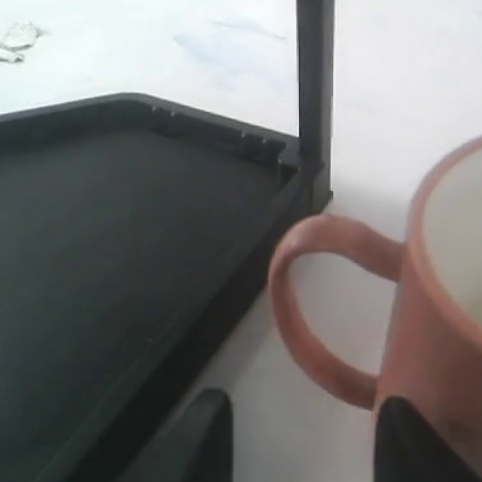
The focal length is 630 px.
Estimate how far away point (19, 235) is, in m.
0.241
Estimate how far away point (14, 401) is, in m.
0.187
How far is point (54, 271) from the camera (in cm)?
22.6
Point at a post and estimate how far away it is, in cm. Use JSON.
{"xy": [314, 84], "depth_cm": 22.5}
